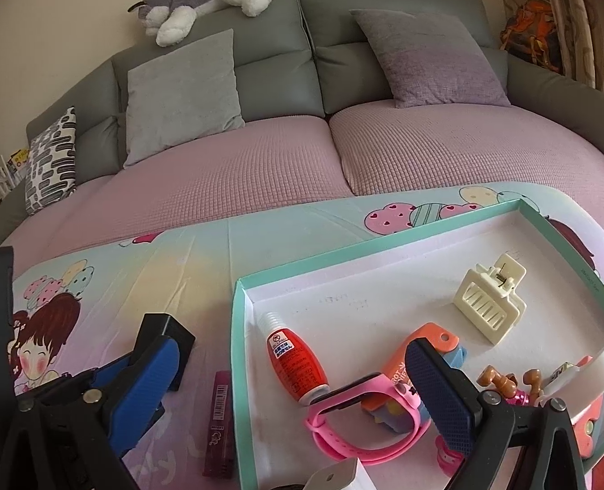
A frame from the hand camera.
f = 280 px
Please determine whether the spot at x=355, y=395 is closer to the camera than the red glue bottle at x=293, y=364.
yes
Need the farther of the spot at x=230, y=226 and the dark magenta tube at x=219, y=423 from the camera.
The spot at x=230, y=226 is further.
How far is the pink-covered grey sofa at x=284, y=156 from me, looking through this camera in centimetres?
48.3cm or so.
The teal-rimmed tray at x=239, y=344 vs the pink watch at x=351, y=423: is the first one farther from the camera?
yes
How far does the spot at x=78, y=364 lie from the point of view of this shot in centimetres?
About 19.7cm from the camera.
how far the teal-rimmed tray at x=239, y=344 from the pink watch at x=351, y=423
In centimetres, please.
9.1cm or so.
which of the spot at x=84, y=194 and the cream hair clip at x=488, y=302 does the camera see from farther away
The spot at x=84, y=194 lies farther out.
